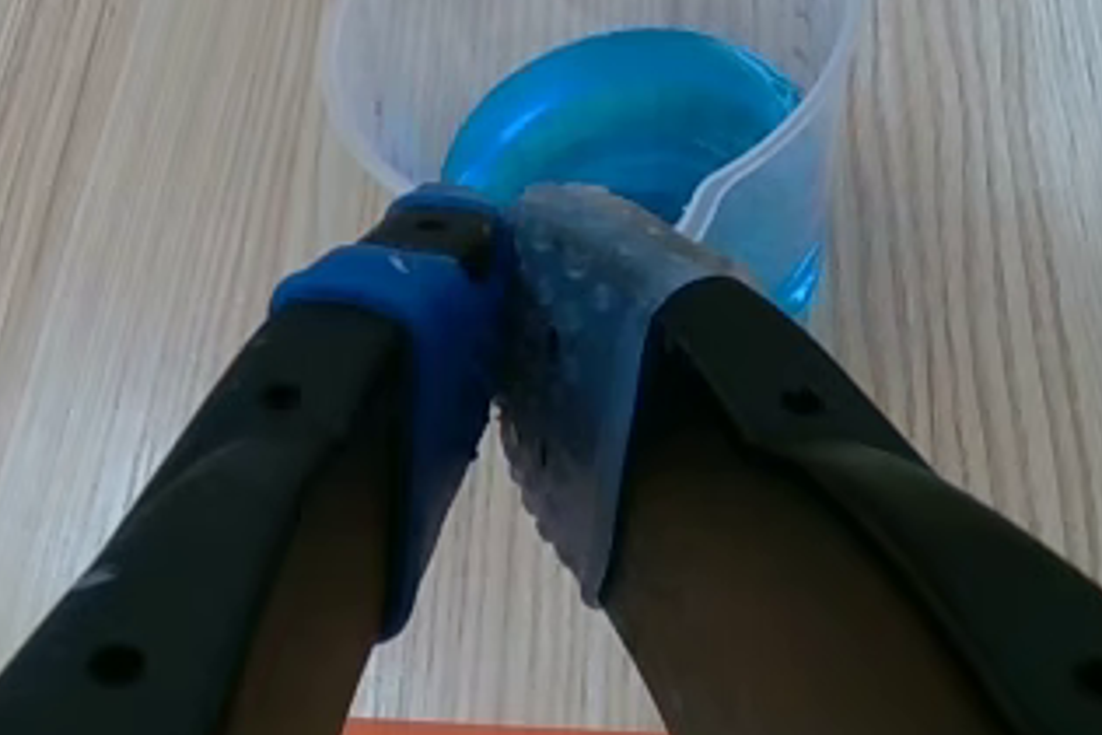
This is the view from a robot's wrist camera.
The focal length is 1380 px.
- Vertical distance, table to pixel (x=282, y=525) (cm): 19.8
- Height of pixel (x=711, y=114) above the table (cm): 3.5
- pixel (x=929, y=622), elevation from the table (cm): 19.3
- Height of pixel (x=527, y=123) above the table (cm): 3.3
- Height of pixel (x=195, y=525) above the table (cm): 20.0
